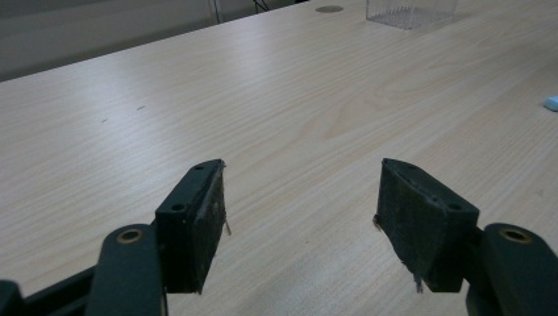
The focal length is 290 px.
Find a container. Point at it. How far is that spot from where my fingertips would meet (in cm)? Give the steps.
Where the fingertips would meet: pixel (303, 177), depth ≈ 11.4 cm
Container: pixel (407, 15), depth ≈ 36.7 cm
Forward = object depth - fingertip depth = 36.7 - 11.4 = 25.3 cm
Right of the fingertips ≈ 15.6 cm
Down from the fingertips ≈ -19.3 cm
Distance = √(forward² + right² + down²) = √(25.3² + 15.6² + (-19.3)²) = 35.4 cm
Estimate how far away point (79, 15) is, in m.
1.258
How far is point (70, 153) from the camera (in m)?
0.218
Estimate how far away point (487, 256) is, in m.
0.060
